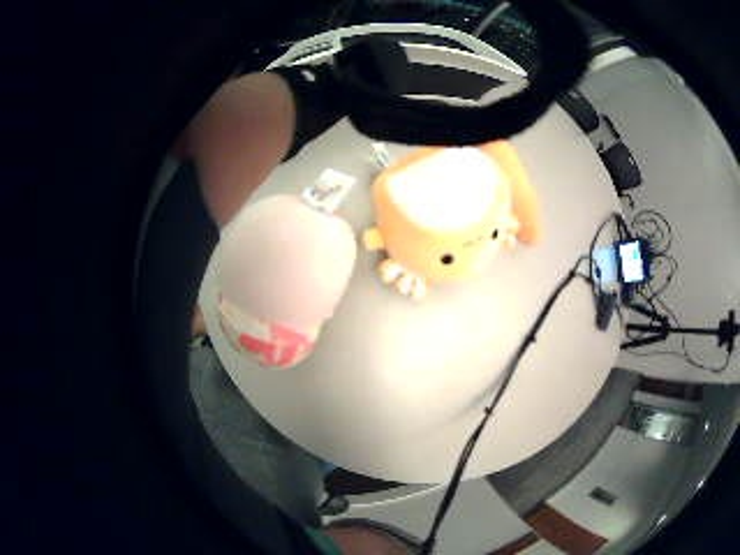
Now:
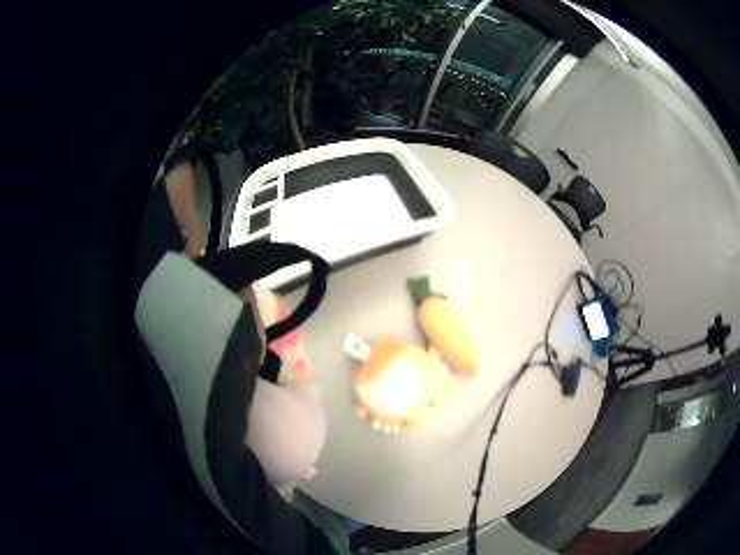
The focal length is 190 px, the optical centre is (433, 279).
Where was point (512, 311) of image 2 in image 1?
[559, 210]
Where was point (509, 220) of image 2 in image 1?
[560, 140]
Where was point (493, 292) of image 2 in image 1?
[544, 182]
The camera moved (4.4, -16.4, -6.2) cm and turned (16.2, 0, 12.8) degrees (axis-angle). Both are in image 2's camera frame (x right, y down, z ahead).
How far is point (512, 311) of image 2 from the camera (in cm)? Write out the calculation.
Same point in image 1: (559, 210)
Lens distortion: too large to triangulate
Estimated depth: about 38.9 cm
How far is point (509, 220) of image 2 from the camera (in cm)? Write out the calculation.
Same point in image 1: (560, 140)
Lens distortion: too large to triangulate
Estimated depth: about 50.5 cm
